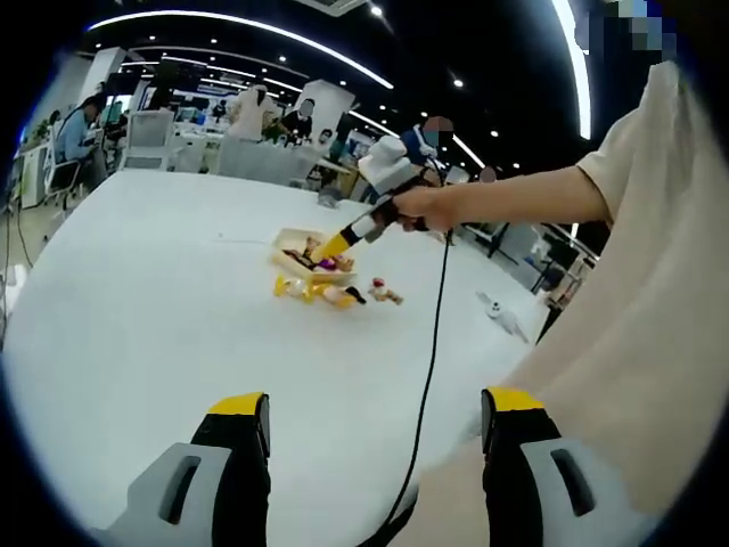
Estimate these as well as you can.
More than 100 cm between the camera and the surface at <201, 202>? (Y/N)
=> N
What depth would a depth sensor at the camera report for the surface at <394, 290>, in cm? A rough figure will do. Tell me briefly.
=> It's about 61 cm away.
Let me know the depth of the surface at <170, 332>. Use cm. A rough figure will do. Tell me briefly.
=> Depth: 23 cm.
